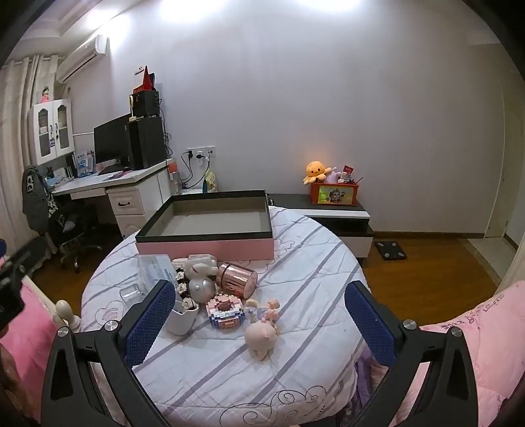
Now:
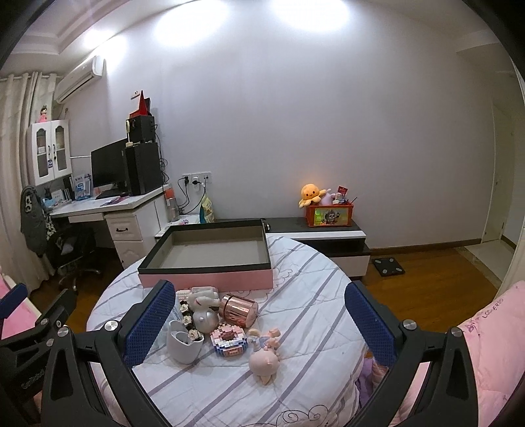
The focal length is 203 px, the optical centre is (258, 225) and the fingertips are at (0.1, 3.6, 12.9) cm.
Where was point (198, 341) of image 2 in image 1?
[192, 310]
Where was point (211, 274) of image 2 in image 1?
[210, 241]
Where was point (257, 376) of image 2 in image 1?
[253, 351]
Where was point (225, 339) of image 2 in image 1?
[221, 310]
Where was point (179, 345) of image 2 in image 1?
[172, 315]
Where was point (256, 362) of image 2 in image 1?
[252, 335]
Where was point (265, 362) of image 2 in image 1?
[262, 334]
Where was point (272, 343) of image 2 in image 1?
[270, 315]
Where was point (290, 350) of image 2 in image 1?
[290, 324]
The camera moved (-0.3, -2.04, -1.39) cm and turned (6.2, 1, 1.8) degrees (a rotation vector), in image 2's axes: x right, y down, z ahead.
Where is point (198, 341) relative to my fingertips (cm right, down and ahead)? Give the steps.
Same point in image 1: (192, 310)
Lens distortion: too large to triangulate
Depth ≈ 23.1 cm
Right of the camera ≈ -8.2 cm
Down from the camera ≈ 15.7 cm
From the fingertips = (right, down, depth) - fingertips = (-8.2, 15.7, 23.1) - (0.1, 3.6, 12.9) = (-8.3, 12.1, 10.2) cm
Between the fingers? no
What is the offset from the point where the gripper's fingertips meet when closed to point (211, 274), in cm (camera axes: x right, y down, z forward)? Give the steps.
Same point in image 1: (210, 241)
Lens distortion: small
Corrected for the turn = (210, 241) rotated by (-6.2, -1, -1.8) degrees = (206, 265)
Disparity in y = 265 - 274 = -9 px, too small to triangulate
Depth ≈ 37.0 cm
Right of the camera ≈ -8.9 cm
Down from the camera ≈ 9.4 cm
From the fingertips = (right, down, depth) - fingertips = (-8.9, 9.4, 37.0) - (0.1, 3.6, 12.9) = (-9.0, 5.8, 24.1) cm
Between the fingers? no
